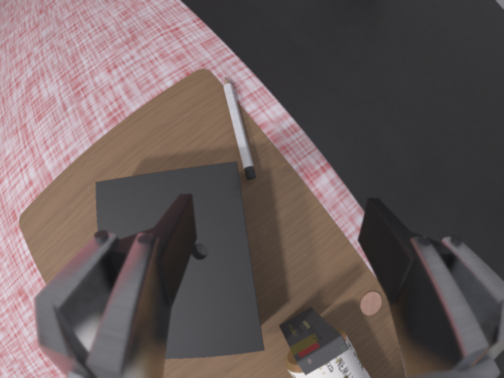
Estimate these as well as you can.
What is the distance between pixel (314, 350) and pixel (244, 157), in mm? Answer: 155
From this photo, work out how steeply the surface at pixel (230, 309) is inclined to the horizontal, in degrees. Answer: 0
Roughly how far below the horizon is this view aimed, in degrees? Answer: 79
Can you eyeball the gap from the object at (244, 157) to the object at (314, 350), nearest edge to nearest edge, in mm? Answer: 120
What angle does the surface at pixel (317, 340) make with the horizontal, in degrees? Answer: 90
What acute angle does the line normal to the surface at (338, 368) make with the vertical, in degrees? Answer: 13
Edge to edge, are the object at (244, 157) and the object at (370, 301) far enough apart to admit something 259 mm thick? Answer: no
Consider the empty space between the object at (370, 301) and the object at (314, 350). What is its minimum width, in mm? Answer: 42
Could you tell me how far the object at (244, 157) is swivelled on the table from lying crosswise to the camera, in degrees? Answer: 76
